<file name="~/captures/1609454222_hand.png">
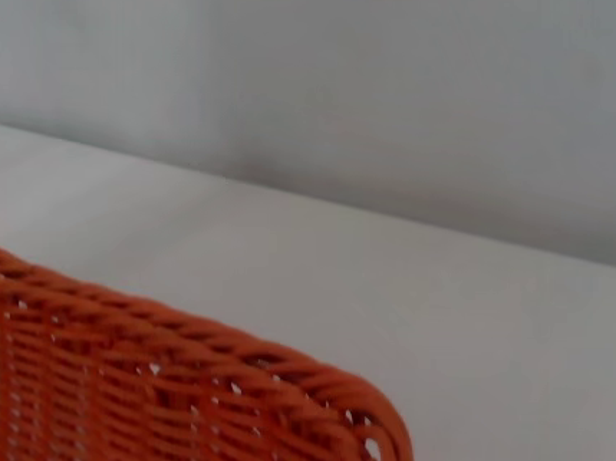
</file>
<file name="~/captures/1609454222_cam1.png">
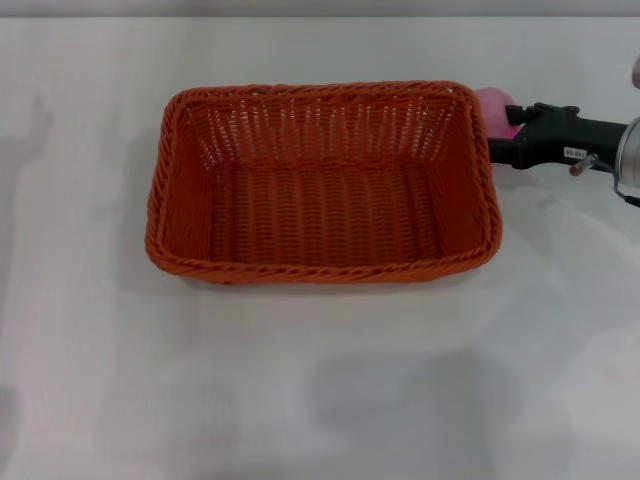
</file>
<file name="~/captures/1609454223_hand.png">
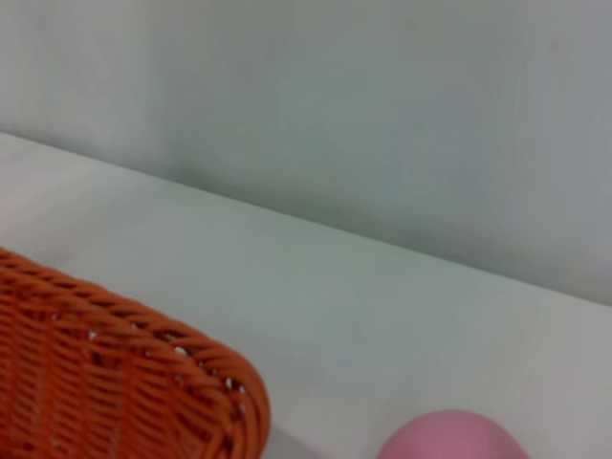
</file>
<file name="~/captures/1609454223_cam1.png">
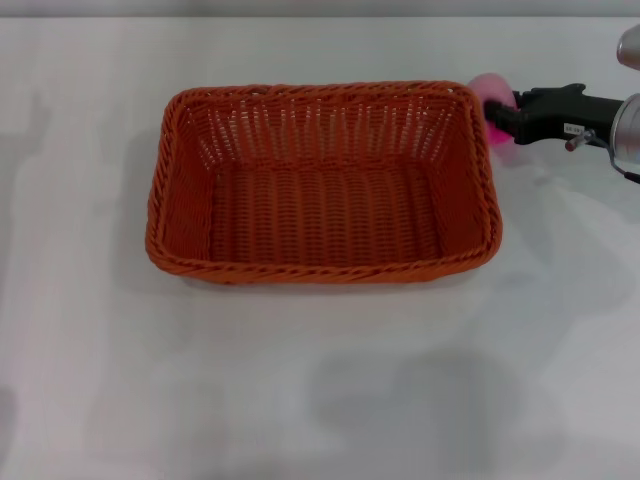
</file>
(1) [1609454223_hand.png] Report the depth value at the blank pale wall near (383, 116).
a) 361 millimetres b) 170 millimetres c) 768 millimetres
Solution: a)
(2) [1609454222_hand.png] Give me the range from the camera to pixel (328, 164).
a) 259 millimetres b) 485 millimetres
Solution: b)
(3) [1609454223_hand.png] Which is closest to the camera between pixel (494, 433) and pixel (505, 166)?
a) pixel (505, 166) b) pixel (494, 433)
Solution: b)
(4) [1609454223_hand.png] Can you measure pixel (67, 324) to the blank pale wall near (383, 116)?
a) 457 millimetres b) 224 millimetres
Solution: b)
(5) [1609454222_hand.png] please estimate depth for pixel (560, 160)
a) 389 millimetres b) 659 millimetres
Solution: a)
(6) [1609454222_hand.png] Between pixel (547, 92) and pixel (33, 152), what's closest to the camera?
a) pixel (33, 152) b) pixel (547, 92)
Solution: b)
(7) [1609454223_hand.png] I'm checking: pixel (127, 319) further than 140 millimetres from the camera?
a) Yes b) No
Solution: a)
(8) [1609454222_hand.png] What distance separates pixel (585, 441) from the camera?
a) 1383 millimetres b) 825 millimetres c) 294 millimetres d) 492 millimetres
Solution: c)
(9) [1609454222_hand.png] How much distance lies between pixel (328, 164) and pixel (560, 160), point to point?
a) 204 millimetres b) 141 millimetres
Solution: b)
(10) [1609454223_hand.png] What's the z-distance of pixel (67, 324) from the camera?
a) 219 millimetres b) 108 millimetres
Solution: a)
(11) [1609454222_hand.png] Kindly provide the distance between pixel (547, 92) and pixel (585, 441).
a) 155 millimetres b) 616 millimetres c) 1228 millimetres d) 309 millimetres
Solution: a)
